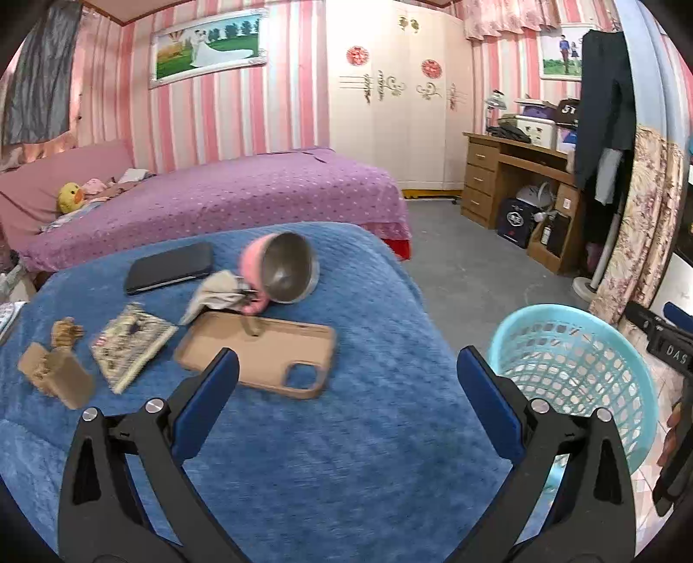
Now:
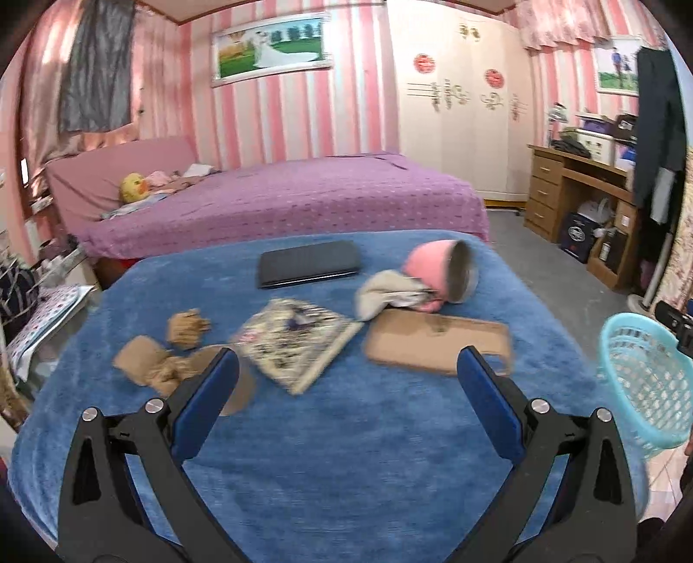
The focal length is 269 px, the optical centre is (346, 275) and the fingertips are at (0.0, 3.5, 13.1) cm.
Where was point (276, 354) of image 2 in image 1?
[111, 356]
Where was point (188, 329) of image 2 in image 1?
[62, 335]
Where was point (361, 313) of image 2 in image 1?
[184, 317]
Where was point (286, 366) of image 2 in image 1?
[113, 367]
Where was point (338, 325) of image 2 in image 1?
[157, 329]
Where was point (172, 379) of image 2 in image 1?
[41, 378]
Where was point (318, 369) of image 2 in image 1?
[134, 371]
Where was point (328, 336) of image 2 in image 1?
[146, 340]
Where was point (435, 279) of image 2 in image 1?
[253, 277]
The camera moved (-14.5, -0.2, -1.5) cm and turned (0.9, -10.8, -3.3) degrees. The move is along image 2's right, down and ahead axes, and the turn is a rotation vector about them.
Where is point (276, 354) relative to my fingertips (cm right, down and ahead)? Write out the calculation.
In image 1: (111, 356)
Lens distortion: too large to triangulate
Estimated depth ≈ 24.9 cm
Right of the camera ≈ -6.9 cm
Down from the camera ≈ 7.8 cm
From the fingertips = (right, down, depth) - fingertips = (-6.9, 7.8, 24.9) - (0.0, 3.5, 13.1) = (-6.9, 4.3, 11.8) cm
If I closed now, would that point be between the fingertips? no
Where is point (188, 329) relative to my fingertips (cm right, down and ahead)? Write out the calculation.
In image 1: (62, 335)
Lens distortion: too large to triangulate
Estimated depth ≈ 26.3 cm
Right of the camera ≈ -17.9 cm
Down from the camera ≈ 6.2 cm
From the fingertips = (right, down, depth) - fingertips = (-17.9, 6.2, 26.3) - (0.0, 3.5, 13.1) = (-17.9, 2.7, 13.2) cm
If I closed now, would that point be between the fingertips? no
